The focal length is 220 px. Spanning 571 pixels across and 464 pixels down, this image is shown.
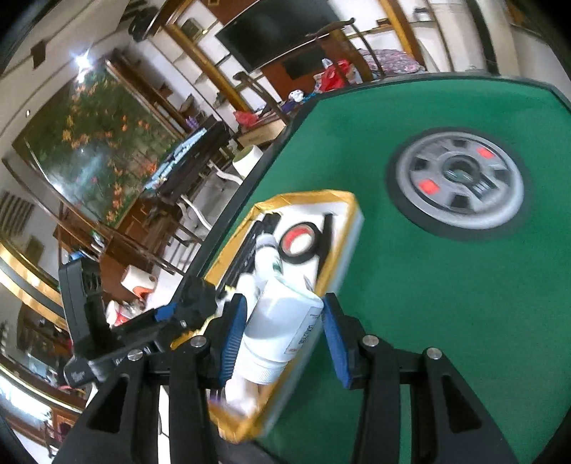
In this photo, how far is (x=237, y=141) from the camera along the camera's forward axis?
103.25 inches

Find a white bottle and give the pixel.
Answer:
(281, 328)

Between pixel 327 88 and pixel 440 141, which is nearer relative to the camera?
pixel 440 141

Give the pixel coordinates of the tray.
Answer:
[342, 207]

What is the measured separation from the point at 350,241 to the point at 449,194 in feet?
0.477

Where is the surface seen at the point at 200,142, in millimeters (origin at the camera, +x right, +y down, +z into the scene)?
(-693, -810, 1581)

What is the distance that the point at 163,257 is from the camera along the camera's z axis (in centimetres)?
233.8

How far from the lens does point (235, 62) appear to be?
6.470ft

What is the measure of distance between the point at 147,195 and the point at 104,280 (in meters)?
1.334

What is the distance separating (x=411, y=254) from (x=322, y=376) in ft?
0.515

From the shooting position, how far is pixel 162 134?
2624mm

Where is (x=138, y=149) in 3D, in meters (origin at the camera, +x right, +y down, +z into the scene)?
(-2.046, -1.277, 2.387)

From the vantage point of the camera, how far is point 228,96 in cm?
240.2

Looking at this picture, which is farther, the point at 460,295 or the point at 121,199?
the point at 121,199

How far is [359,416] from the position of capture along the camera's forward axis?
142 millimetres

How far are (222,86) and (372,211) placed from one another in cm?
297.8

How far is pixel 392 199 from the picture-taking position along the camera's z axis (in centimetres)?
26.1

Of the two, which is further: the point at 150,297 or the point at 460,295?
the point at 150,297

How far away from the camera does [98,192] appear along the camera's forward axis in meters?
2.047
